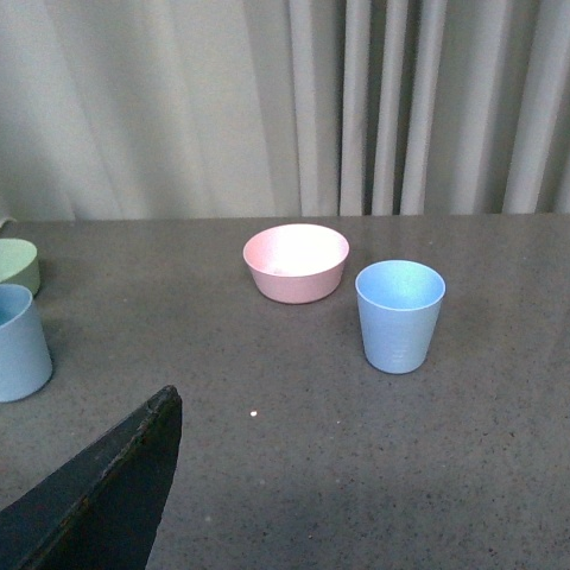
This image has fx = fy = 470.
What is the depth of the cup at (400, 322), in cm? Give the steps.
True span ≈ 10.4 cm
Endpoints: (400, 260), (400, 373)
Apparent span = 373 − 260 = 113 px
Depth = focal length × true span / apparent span = 470 × 10.4 / 113 = 43.3 cm
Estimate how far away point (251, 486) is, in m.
0.34
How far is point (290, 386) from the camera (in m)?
0.42
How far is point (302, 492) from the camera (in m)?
0.33
